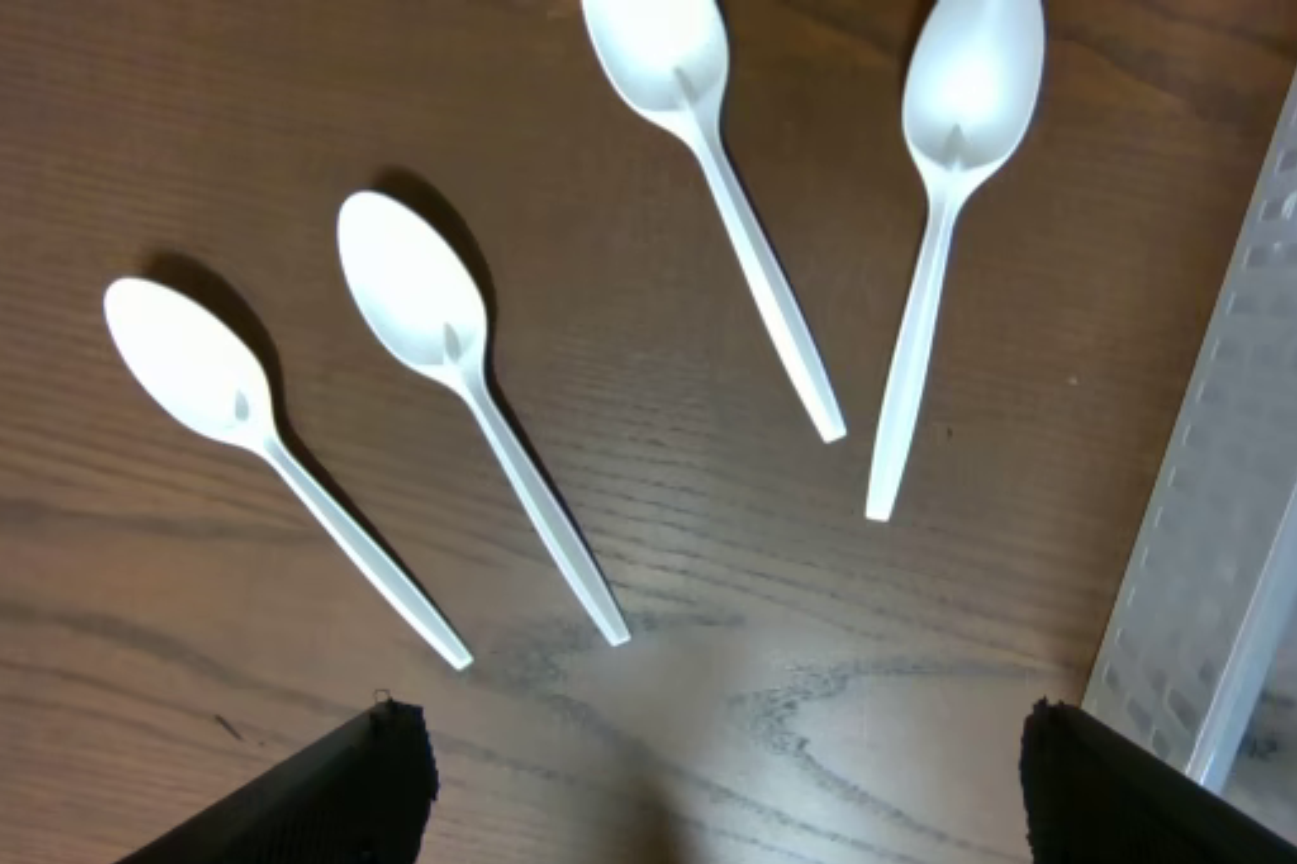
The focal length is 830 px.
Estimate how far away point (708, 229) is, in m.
0.258
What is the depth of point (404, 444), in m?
0.280
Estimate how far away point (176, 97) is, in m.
0.261
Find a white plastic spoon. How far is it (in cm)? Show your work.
Location: (193, 366)
Endpoints: (112, 285), (435, 607)
Apparent size = sqrt((435 - 112)^2 + (607 - 285)^2) = 456 px
Actual size: about 14.6 cm
Distance = focal length * actual size / apparent size = 830 * 14.6 / 456 = 26.6 cm
